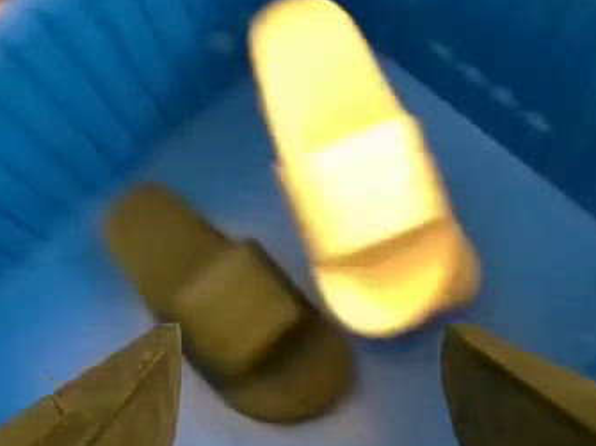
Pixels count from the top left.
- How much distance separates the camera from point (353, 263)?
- 42.5 centimeters.
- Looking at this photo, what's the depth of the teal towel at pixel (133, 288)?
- Not found.
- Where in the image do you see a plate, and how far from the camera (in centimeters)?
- Not visible.
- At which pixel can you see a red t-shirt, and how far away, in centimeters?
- Not in frame.
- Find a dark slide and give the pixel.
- (226, 310)
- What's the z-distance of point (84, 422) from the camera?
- 6.5 centimeters.
